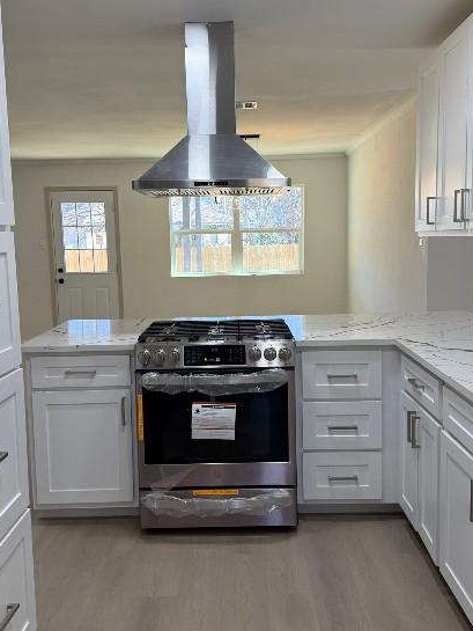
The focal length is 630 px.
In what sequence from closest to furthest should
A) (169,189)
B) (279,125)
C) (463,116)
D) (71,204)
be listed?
(463,116) < (169,189) < (279,125) < (71,204)

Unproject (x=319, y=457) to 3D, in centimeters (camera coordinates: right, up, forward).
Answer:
(39, -67, 294)

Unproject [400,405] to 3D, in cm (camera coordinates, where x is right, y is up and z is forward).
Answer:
(75, -41, 286)

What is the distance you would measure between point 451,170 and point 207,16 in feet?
4.15

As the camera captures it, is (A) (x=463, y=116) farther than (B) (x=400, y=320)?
No

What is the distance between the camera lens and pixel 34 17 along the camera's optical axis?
269 cm

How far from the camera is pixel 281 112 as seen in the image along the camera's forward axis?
16.3 ft

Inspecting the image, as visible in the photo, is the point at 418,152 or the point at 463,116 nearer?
the point at 463,116

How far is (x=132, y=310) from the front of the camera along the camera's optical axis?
8004 millimetres

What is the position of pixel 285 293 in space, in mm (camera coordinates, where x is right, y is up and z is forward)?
(614, 279, 7928)

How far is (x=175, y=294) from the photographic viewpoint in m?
7.95

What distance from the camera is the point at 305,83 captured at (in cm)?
401

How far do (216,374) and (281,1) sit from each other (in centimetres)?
158

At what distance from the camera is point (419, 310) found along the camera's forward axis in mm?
4586

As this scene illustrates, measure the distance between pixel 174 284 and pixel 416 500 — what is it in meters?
5.65

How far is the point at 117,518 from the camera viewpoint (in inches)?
119

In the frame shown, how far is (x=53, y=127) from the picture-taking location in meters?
5.43

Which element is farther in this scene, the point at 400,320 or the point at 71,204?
the point at 71,204

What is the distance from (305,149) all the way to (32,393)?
17.0 feet

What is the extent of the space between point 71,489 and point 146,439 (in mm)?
460

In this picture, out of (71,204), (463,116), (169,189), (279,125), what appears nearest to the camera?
(463,116)

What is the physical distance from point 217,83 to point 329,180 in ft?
16.0

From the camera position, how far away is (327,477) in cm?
295
